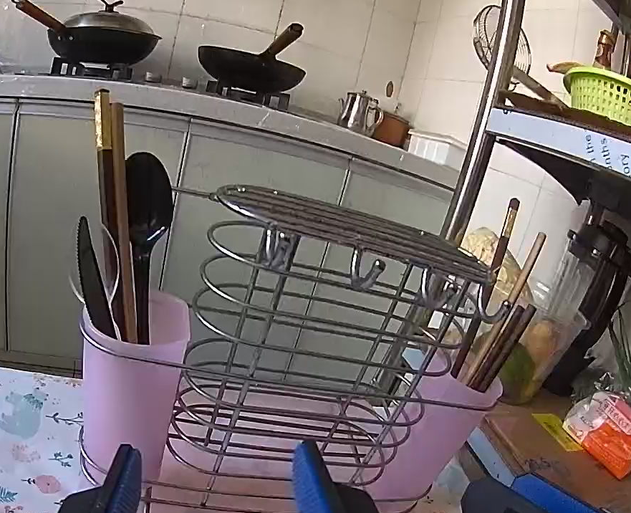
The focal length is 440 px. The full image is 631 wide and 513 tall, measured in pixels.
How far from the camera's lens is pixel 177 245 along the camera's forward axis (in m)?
1.009

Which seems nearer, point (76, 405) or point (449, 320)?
point (449, 320)

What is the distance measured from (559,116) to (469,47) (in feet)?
3.084

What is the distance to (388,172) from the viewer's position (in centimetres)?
111.7

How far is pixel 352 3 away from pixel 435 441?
1.608 meters

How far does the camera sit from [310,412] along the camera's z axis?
0.383m

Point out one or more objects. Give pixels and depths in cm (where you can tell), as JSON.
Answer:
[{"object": "black spoon", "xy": [148, 213], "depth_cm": 23.5}, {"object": "orange box", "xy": [610, 435]}, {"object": "black knife", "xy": [94, 284], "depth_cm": 20.2}, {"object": "wire utensil rack", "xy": [309, 327]}, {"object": "green basket", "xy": [624, 98]}]

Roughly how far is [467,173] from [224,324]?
0.738 m

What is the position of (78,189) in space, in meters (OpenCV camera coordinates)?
(-0.519, -0.170, 0.884)

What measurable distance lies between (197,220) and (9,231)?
1.488ft

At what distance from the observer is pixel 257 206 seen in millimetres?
198

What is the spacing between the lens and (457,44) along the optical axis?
1.323 m

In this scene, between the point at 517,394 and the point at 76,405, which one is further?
the point at 517,394

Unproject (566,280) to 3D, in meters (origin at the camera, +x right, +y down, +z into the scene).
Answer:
(0.459, 0.020, 0.708)

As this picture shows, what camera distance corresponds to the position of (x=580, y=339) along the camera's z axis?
0.652 metres

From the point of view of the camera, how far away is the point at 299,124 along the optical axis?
995 millimetres

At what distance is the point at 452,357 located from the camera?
0.312 m

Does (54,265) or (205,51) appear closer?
(54,265)
